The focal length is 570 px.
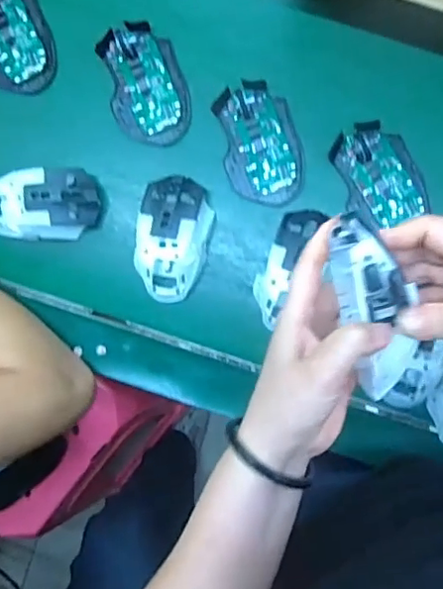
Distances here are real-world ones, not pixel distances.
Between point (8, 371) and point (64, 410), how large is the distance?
6.1 centimetres

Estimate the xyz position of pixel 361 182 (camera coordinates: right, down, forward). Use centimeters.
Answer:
(13.3, -10.3, 52.7)

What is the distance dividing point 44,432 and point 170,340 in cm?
14.2

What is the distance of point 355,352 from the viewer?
0.31 metres

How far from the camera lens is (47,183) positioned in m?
0.55

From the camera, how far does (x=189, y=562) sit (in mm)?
335

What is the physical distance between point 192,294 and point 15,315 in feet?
0.53

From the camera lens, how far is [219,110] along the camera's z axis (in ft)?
1.80

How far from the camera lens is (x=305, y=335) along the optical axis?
1.101ft

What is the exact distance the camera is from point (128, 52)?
556mm

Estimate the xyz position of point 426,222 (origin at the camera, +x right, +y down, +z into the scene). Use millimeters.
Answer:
(122, -42, 329)

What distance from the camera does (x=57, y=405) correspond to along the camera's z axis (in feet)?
1.68

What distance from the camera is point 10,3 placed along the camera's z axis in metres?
0.58

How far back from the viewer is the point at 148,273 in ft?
1.79

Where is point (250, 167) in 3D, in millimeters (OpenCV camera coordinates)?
(30, -118, 544)
